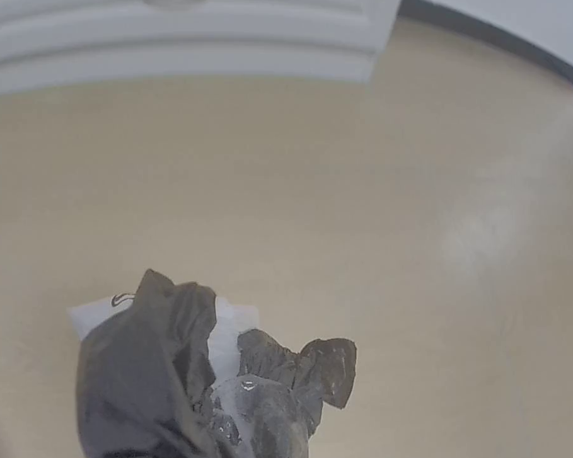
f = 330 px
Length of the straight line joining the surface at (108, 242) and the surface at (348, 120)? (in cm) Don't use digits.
forty-six centimetres
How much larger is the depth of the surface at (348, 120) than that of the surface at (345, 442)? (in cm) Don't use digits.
thirty-one centimetres
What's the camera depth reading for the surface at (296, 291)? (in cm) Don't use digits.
thirty-seven centimetres
